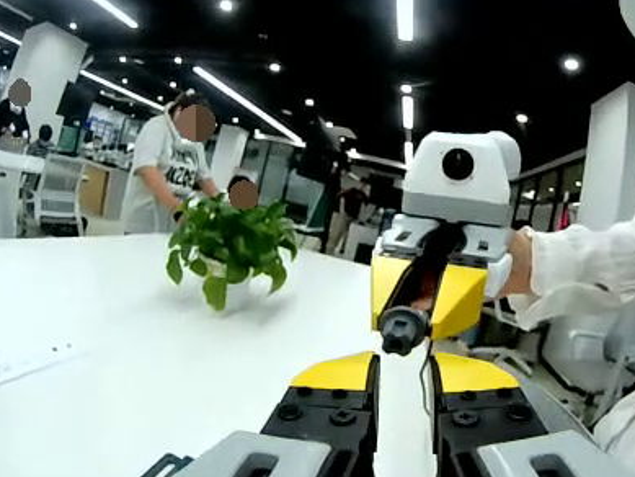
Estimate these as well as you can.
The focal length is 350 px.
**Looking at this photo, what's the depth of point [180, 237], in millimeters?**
~796 millimeters

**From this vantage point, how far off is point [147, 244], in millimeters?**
~1259 millimeters

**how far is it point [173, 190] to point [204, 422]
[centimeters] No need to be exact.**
~134 centimeters

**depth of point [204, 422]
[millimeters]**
~423 millimeters

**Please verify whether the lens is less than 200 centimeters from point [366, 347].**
yep

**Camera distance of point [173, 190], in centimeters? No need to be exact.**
~156 centimeters

